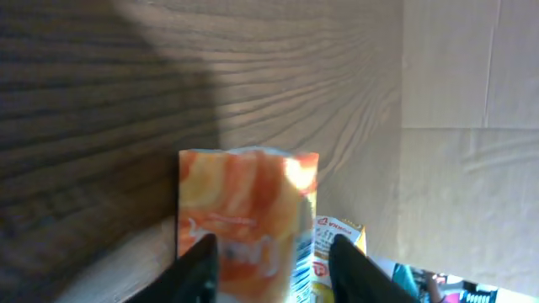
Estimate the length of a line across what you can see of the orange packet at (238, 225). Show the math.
Real size: about 4.8 cm
Opposite edges: (179, 224), (312, 227)
Size in the image = sqrt((312 - 179)^2 + (227 - 224)^2) = 133 px
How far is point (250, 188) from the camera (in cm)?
8.8
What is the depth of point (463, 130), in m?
0.61
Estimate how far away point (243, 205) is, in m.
0.09
